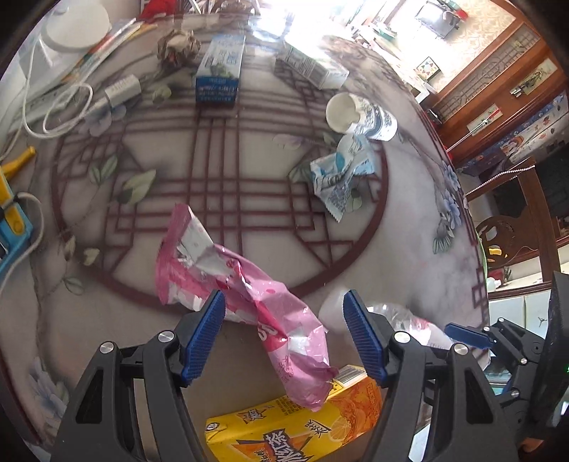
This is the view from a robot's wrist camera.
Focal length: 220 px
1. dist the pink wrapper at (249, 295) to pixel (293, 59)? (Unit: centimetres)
34 centimetres
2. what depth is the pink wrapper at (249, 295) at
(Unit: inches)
5 inches
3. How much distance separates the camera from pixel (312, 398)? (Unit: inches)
4 inches
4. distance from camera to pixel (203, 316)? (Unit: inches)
3 inches
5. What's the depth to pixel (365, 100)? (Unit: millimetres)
214 millimetres
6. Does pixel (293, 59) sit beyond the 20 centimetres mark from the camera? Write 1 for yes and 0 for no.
1
